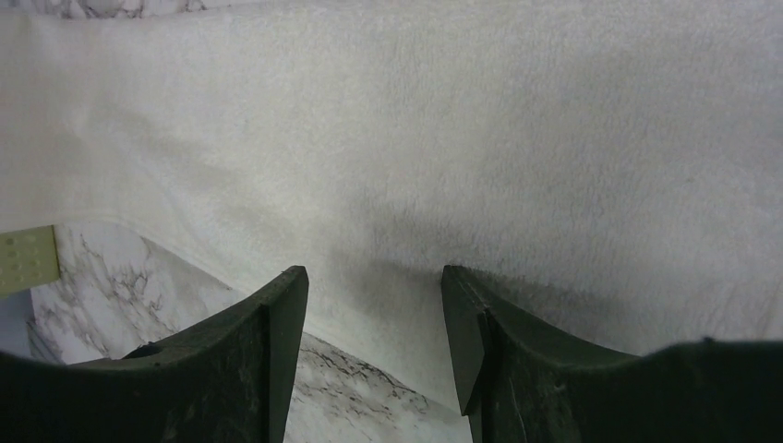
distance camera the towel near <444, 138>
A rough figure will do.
Its depth is about 14 centimeters.
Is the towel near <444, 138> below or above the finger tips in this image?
In the image, the towel near <444, 138> is above the finger tips.
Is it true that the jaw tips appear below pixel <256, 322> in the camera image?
No.
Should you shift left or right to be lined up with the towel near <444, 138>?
Right, I think.
